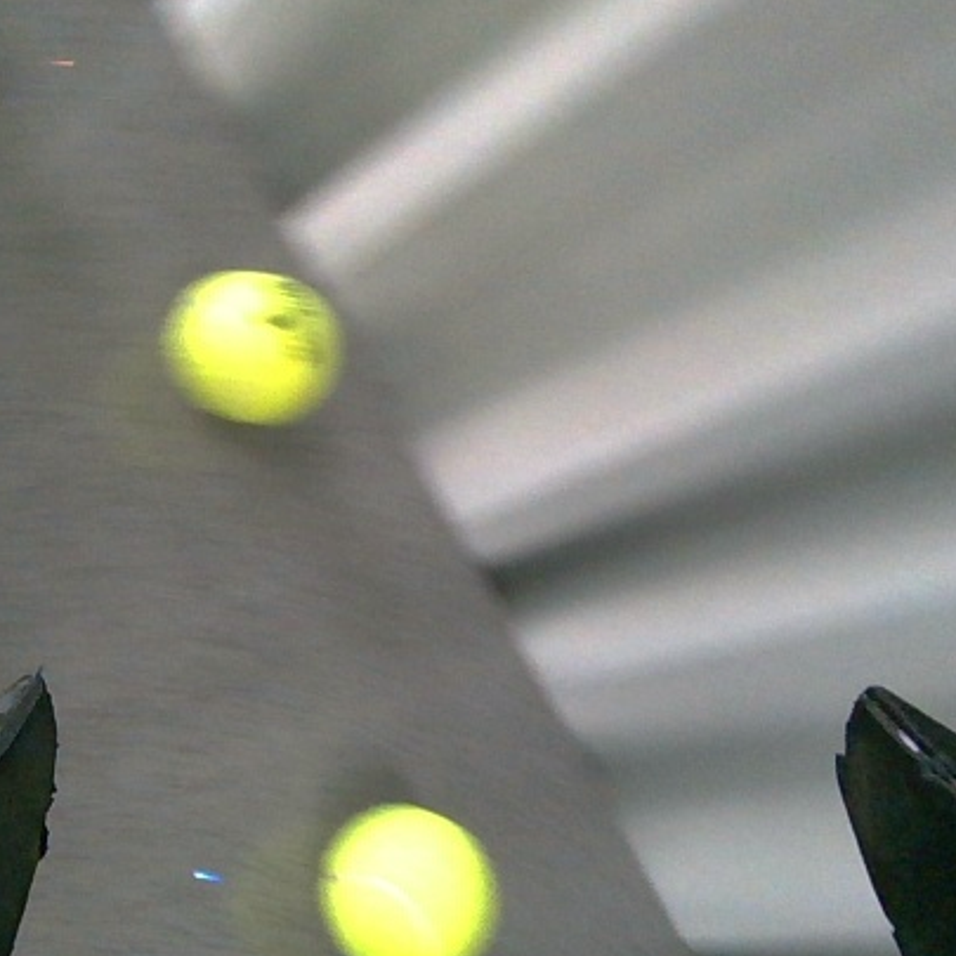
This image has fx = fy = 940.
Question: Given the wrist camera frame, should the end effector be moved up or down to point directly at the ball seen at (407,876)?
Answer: Down

